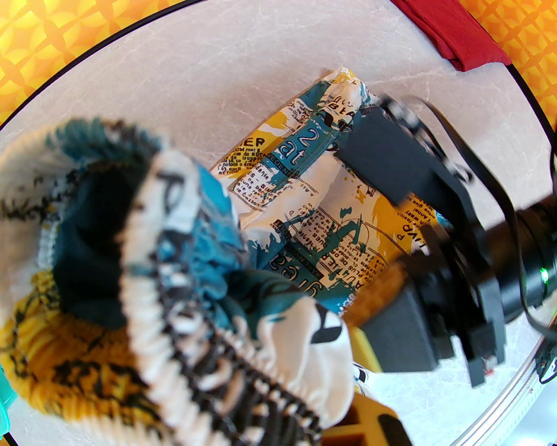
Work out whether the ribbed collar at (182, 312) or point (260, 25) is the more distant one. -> point (260, 25)
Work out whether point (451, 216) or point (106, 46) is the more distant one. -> point (106, 46)
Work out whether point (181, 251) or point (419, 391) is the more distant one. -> point (419, 391)
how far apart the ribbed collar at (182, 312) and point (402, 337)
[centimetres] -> roughly 12.7 centimetres
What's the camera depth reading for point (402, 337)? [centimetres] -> roughly 13.4 centimetres
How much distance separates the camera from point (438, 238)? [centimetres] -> roughly 14.1 centimetres
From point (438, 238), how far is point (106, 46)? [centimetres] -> roughly 41.5 centimetres
